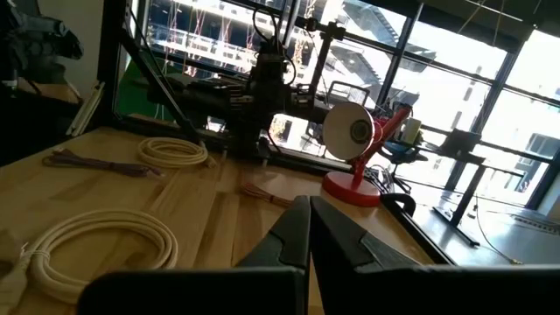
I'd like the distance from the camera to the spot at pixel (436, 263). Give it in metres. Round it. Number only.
0.51
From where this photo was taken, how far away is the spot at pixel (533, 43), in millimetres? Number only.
3421
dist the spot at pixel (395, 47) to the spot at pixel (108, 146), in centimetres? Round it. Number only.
354
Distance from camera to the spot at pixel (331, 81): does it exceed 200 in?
no
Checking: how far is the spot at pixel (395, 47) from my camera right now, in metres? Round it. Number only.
3.41
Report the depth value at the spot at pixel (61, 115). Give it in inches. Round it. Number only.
29
